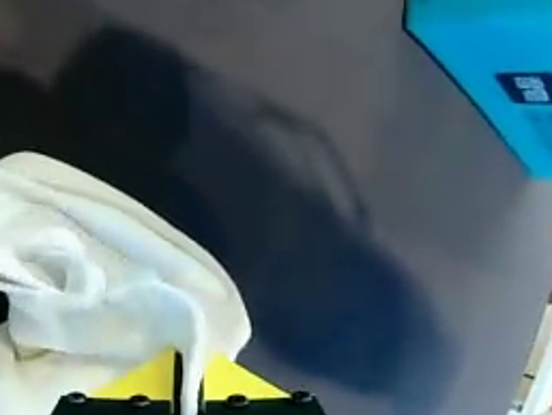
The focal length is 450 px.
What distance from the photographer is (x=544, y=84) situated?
30.9 centimetres

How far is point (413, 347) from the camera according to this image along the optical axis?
0.38 m

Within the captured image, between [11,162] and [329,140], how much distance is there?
181 millimetres

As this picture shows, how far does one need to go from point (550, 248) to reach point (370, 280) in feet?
1.80

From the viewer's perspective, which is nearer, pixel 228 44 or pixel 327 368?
pixel 228 44

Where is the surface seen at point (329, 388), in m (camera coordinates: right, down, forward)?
(0.043, 0.131, 0.312)

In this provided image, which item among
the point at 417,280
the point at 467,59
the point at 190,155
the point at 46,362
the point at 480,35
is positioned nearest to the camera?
the point at 46,362

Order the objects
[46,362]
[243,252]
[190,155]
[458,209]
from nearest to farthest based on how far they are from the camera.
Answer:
1. [46,362]
2. [190,155]
3. [243,252]
4. [458,209]

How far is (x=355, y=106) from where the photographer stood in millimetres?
282

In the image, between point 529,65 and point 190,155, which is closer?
point 190,155

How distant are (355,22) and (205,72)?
0.399 ft

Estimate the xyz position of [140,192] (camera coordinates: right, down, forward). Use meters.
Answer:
(-0.060, -0.007, 0.196)

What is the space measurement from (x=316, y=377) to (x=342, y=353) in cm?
2.7

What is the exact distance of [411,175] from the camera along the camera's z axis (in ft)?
1.10

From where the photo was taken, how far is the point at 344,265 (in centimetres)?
29.6

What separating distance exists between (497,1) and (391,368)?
0.29 meters

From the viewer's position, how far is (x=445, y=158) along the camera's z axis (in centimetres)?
36.8

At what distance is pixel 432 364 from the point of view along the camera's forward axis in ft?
1.38

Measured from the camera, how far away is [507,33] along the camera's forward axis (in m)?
0.27

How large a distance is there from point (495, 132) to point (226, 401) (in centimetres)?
44.3

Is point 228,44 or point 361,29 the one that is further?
point 361,29

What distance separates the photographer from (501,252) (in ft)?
1.63

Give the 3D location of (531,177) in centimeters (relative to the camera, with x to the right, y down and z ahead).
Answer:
(35.1, -3.5, 54.4)
